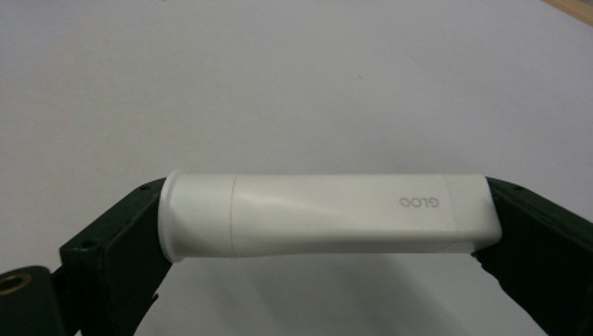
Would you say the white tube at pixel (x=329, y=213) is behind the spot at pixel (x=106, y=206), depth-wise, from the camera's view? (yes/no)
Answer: no
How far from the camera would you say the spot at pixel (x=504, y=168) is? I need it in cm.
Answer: about 16.4 cm
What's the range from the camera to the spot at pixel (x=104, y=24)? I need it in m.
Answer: about 0.203 m
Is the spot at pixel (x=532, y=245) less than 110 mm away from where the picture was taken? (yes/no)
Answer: yes
